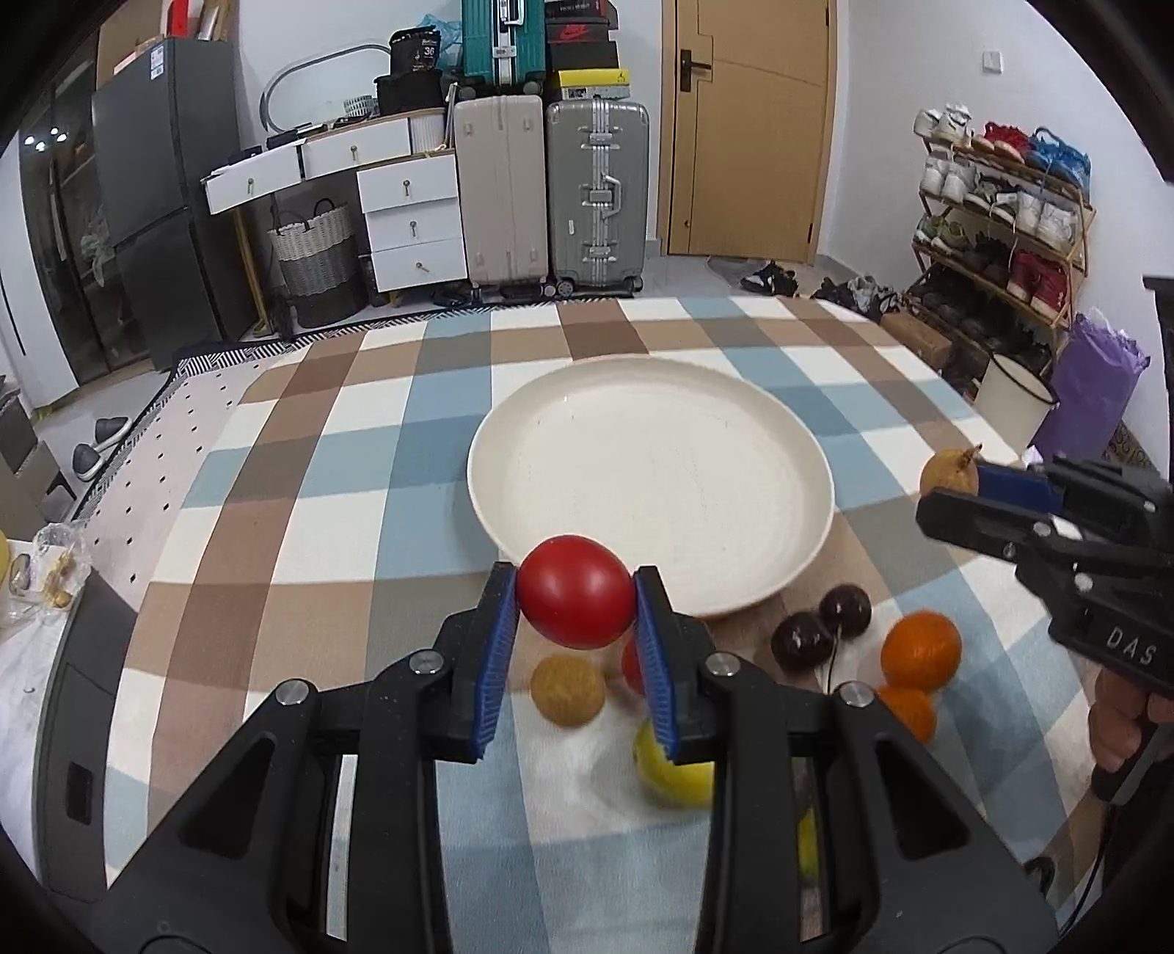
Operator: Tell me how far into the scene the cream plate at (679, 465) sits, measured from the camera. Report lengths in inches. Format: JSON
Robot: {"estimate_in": 12.5}
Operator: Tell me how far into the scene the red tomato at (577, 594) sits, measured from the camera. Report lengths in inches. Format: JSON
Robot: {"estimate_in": 4.5}
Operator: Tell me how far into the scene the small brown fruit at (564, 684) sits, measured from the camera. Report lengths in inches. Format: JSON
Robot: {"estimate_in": 6.9}
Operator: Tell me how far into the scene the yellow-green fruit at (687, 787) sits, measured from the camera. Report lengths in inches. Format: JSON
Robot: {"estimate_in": 5.1}
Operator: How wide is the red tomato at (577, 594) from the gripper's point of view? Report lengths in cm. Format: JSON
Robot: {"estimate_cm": 3.4}
